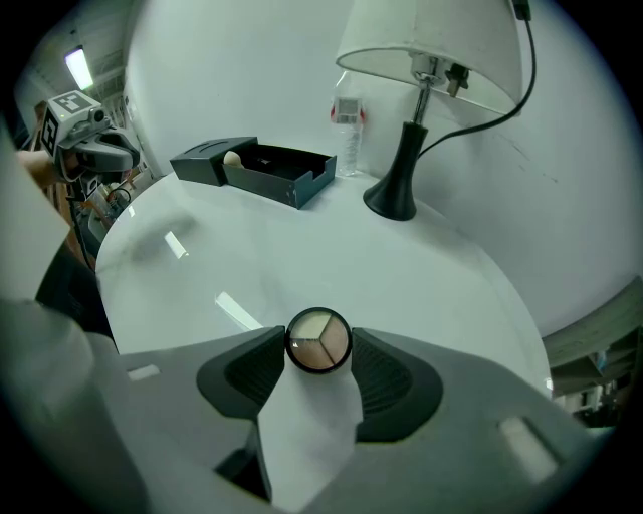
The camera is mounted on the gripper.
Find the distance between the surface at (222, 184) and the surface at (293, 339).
351 mm
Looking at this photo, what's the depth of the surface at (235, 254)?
181 mm
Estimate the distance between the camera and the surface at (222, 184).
290 mm
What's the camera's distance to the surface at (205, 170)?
267 mm
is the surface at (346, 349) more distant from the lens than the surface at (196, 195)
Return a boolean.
false
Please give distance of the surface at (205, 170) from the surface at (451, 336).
508 mm
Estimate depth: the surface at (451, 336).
120 mm
